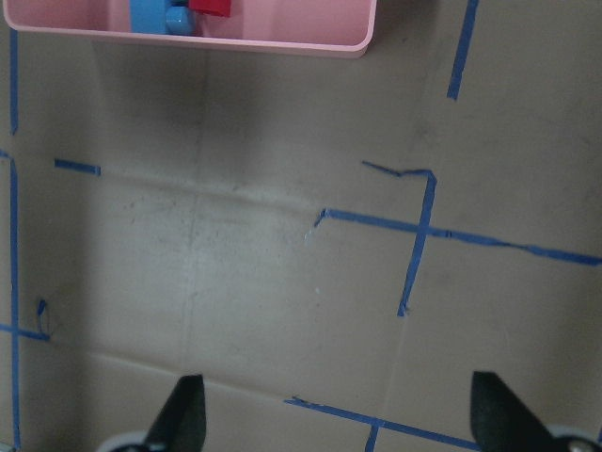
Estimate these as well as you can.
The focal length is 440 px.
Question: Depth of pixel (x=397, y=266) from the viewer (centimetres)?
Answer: 47.3 centimetres

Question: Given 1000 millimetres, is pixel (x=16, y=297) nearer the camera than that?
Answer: yep

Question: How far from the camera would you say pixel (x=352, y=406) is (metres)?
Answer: 0.520 metres

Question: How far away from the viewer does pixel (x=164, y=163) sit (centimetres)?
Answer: 49.7 centimetres

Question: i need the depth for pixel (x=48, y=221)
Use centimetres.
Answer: 54.2 centimetres

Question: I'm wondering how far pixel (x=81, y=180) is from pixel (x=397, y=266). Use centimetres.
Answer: 38.2 centimetres

